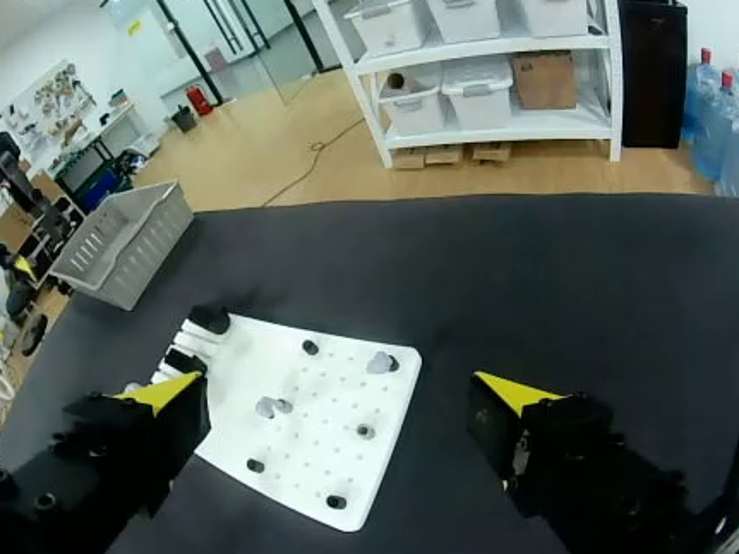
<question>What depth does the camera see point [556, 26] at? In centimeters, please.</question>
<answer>Point [556, 26] sits about 94.2 centimeters away.</answer>
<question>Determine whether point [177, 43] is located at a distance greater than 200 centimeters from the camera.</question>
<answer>yes</answer>
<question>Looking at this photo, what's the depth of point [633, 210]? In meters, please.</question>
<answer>It's roughly 0.297 meters from the lens.</answer>
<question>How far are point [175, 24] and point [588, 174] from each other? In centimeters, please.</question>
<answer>Somewhere around 427.9 centimeters.</answer>
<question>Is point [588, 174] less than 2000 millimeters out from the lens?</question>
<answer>yes</answer>
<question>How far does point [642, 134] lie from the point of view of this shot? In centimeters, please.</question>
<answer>Roughly 120.9 centimeters from the viewpoint.</answer>
